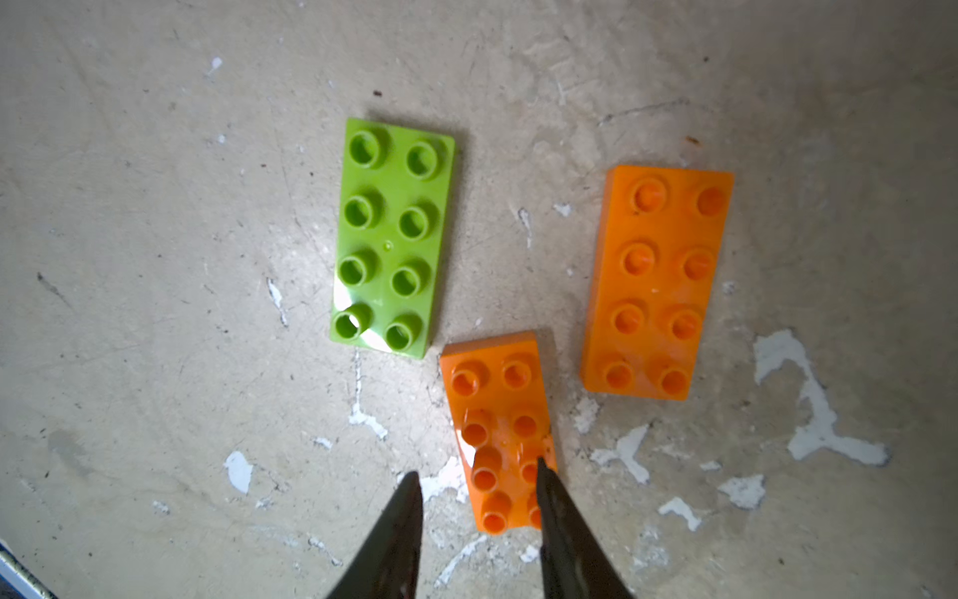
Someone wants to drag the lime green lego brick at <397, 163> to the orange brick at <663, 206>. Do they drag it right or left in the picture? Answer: right
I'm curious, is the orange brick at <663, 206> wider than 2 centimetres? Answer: yep
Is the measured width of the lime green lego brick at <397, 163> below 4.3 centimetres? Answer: yep
